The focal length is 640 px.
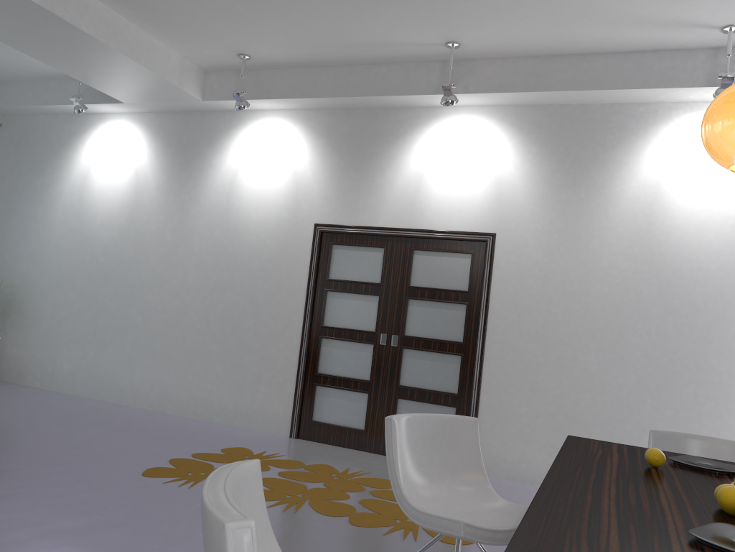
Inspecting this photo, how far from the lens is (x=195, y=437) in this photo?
5602 mm

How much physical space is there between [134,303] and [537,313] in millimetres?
4238

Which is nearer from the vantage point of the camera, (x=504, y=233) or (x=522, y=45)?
(x=522, y=45)

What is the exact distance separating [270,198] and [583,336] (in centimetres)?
324

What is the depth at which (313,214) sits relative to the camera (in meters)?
6.20

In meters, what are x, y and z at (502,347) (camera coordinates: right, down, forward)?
(1.15, 0.61, 5.41)

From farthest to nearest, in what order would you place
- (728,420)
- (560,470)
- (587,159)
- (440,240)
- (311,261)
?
(311,261) > (440,240) > (587,159) > (728,420) > (560,470)

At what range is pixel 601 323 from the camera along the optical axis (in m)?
5.15

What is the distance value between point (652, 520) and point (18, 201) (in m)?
7.97

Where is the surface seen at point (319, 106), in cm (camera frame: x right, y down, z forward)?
(-46, -165, 620)

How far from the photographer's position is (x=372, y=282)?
5.94 m

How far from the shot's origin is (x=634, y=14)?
14.5 ft

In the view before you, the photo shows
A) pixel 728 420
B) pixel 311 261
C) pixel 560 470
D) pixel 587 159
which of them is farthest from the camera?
pixel 311 261

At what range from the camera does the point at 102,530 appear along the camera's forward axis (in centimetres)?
320

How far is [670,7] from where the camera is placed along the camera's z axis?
14.0ft

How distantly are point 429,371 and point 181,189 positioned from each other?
10.8 feet

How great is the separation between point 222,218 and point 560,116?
344 centimetres

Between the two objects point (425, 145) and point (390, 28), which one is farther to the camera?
point (425, 145)

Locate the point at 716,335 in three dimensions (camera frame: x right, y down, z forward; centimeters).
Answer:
(266, 45, 484)

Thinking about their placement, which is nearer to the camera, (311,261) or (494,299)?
(494,299)

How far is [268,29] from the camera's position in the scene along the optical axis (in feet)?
17.5

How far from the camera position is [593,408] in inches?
201

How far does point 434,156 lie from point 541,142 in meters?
0.95
